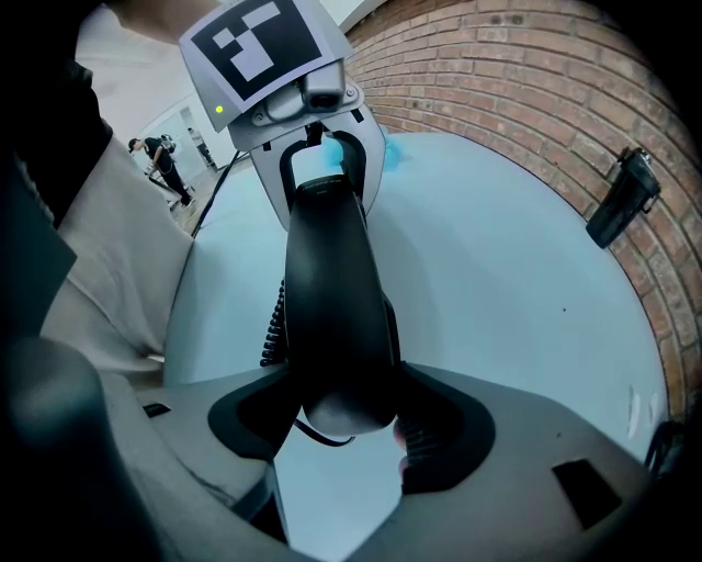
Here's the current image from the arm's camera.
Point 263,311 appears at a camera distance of 14.7 cm.
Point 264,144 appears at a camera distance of 9.9 cm.
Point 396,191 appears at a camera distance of 22.5 cm.
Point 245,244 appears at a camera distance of 20.2 cm.
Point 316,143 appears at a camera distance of 11.7 cm.
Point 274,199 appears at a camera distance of 13.6 cm.
